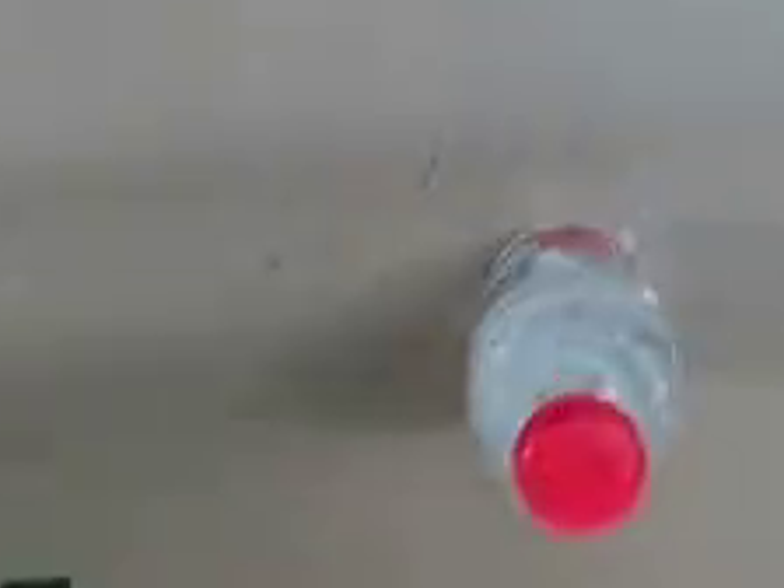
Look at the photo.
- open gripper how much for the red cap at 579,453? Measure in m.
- ~0.031 m
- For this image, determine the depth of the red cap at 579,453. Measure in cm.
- ~31.3 cm
